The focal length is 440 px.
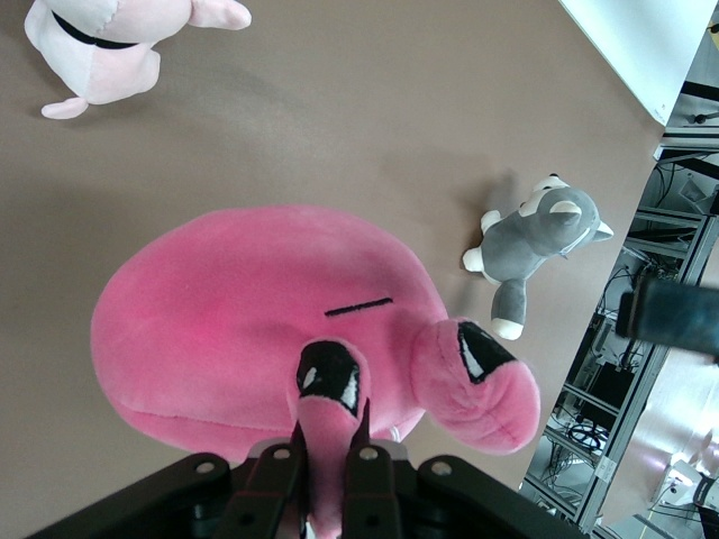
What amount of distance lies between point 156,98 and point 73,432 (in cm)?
35.5

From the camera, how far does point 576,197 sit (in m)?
0.625

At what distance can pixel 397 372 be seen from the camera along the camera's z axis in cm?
17.1

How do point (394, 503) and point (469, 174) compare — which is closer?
point (394, 503)

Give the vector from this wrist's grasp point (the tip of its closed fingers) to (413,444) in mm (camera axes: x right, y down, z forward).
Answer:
(102, 243, 615)

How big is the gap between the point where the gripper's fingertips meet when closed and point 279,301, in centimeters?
5.8

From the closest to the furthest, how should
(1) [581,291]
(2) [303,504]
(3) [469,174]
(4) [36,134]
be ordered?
(2) [303,504]
(4) [36,134]
(3) [469,174]
(1) [581,291]

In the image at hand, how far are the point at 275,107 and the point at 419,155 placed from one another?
0.224 meters

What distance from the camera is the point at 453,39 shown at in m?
0.598

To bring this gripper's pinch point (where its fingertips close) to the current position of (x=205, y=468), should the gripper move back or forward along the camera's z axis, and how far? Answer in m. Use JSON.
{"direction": "back", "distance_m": 0.053}

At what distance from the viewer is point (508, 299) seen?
0.691m

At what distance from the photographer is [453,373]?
0.151m

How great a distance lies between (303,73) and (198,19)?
0.623 ft

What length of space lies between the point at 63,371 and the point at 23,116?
241 mm

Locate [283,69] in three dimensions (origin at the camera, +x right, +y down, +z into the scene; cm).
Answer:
(-8.7, -22.6, 47.8)

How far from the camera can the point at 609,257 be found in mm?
1035

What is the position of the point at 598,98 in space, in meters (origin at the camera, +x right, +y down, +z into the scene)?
(0.453, -0.339, 0.831)

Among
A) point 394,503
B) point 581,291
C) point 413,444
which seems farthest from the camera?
point 581,291

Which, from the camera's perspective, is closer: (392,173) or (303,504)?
(303,504)

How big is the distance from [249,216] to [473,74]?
55.5 cm

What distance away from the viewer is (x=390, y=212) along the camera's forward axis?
24.28 inches

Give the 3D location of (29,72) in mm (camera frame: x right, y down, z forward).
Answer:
(-277, -168, 360)

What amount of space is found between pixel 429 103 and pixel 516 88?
18.9cm

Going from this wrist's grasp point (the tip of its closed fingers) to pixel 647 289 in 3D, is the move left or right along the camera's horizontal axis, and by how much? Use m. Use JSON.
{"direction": "right", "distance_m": 0.157}

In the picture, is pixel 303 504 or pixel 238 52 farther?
pixel 238 52

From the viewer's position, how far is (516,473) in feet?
3.430

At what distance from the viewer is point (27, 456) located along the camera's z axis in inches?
17.15
